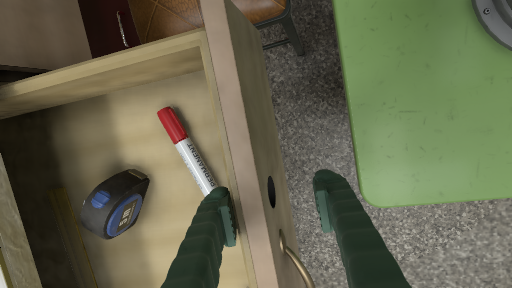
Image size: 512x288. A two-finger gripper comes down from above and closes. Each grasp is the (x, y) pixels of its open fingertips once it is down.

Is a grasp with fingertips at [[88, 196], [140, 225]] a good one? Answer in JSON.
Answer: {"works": true}

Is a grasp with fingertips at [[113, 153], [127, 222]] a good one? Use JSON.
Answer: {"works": false, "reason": "finger_hits_object"}

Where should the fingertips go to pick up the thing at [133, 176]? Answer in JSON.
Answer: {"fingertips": [[88, 187], [144, 225]]}

